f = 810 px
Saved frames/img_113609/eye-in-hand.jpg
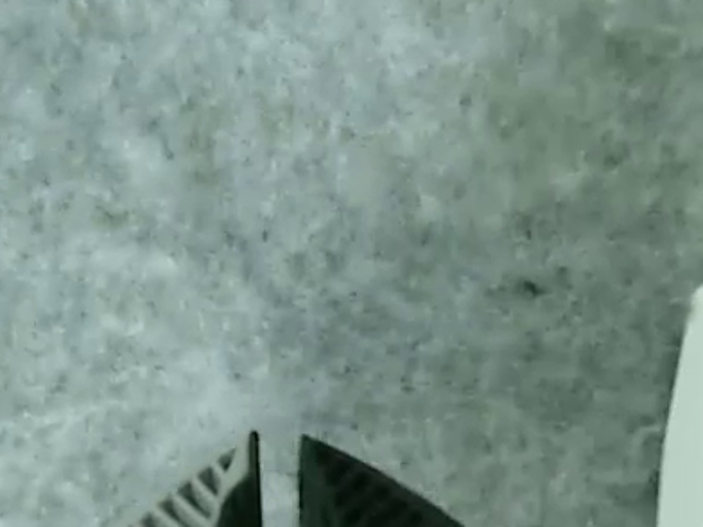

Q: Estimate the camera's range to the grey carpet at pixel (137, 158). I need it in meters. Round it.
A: That's 0.14 m.
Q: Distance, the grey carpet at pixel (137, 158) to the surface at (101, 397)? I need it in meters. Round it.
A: Roughly 0.04 m in a straight line.
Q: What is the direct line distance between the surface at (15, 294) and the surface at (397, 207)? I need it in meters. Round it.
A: 0.07 m or so.
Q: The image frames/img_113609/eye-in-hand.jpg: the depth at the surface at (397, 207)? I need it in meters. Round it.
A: Estimated at 0.14 m.
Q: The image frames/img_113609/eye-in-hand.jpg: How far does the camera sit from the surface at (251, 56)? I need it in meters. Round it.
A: Depth: 0.14 m.
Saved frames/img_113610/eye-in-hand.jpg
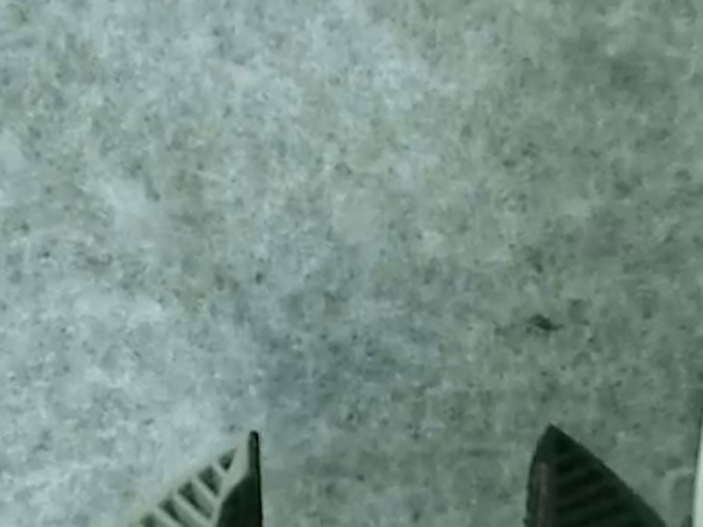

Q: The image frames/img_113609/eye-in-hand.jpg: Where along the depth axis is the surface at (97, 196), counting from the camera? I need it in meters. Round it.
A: The surface at (97, 196) sits about 0.14 m away.
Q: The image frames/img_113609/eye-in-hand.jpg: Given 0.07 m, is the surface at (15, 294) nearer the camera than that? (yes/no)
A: no
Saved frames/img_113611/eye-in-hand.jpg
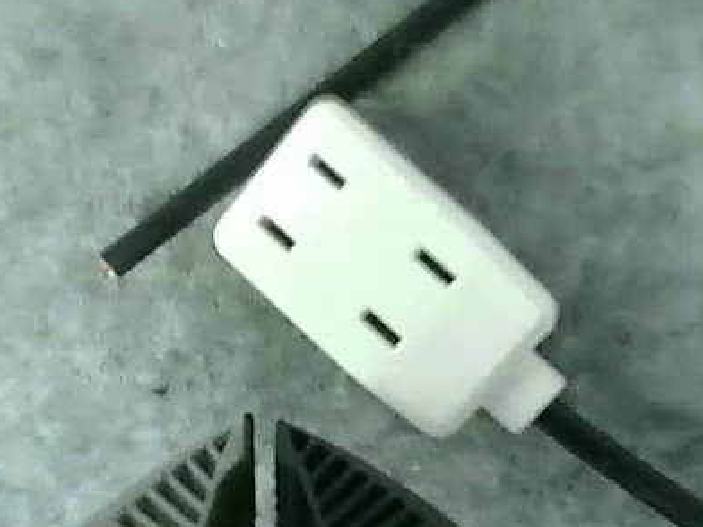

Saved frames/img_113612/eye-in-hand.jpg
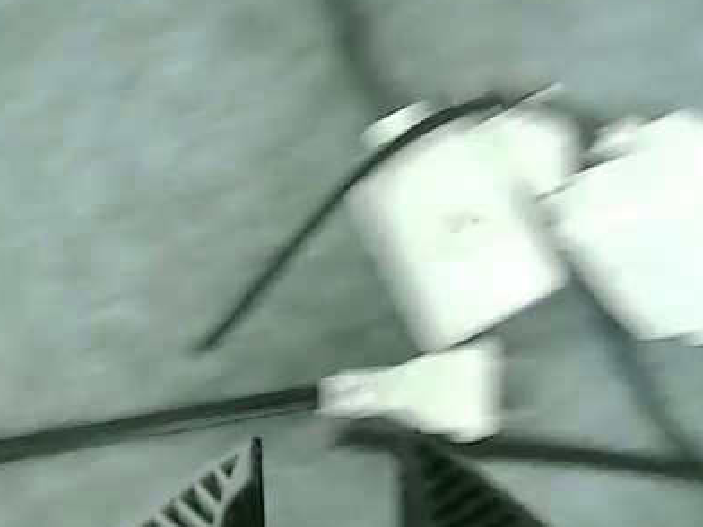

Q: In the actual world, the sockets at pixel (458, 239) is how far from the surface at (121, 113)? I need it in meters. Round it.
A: Somewhere around 0.09 m.
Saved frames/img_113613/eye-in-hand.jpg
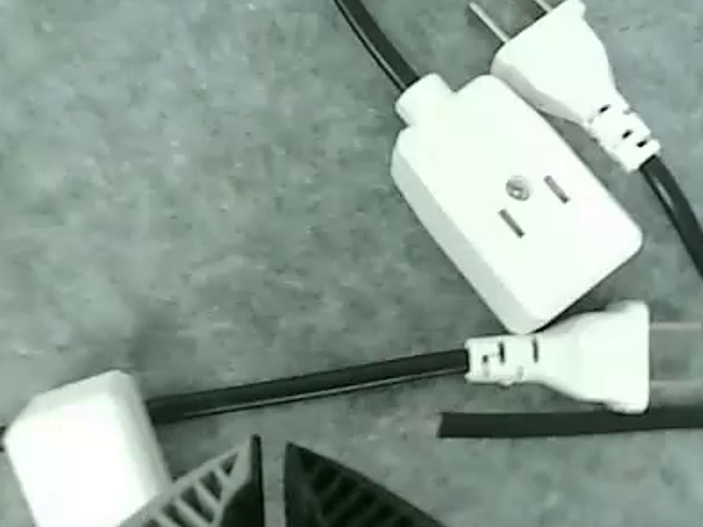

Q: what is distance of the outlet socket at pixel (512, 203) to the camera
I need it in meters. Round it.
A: 0.17 m.
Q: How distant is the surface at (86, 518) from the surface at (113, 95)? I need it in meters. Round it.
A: Roughly 0.09 m.
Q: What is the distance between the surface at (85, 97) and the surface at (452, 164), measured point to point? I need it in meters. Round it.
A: It comes to 0.08 m.
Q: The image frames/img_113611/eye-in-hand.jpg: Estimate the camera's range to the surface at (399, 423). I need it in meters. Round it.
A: Around 0.14 m.
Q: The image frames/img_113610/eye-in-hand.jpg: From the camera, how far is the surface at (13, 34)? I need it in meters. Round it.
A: Approximately 0.13 m.
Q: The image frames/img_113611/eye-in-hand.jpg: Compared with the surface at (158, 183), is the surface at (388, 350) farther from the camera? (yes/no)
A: no
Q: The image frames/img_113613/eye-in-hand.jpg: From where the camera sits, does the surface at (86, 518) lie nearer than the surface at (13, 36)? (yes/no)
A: yes
